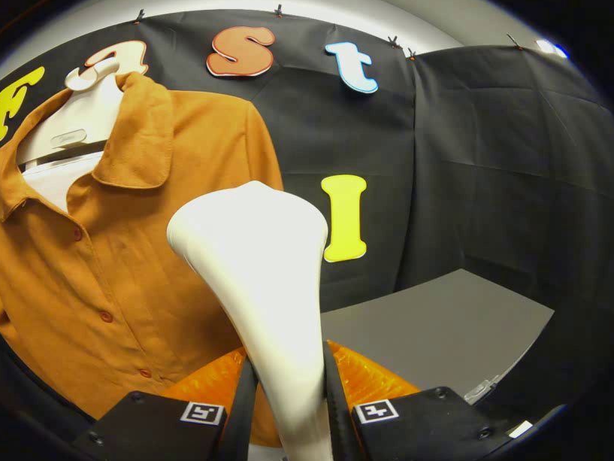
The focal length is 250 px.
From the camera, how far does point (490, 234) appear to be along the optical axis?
746 millimetres

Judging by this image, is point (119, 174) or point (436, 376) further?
point (436, 376)

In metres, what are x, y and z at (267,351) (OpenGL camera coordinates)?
(-0.018, -0.065, -0.101)

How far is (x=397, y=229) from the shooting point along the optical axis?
975 mm

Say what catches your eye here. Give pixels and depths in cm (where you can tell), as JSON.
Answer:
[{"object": "orange shirt", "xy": [104, 260], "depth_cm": 16.4}, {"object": "white garment steamer", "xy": [255, 260]}]

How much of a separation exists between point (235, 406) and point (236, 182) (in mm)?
205

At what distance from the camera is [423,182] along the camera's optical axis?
0.94 meters

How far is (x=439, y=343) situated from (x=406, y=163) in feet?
2.70

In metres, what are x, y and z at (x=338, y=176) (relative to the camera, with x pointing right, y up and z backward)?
(0.104, 0.201, -0.778)

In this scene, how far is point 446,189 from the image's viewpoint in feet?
2.84

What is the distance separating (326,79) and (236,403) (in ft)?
2.92

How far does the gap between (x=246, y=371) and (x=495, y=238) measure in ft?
3.21

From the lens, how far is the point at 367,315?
381 millimetres

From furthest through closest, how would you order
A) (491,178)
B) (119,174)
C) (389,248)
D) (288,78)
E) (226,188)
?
(389,248)
(491,178)
(288,78)
(226,188)
(119,174)

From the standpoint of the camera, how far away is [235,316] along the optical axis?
108mm

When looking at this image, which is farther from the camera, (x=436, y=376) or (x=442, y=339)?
(x=442, y=339)

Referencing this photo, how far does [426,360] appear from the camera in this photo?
26.8 centimetres

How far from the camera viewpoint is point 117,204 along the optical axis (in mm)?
165
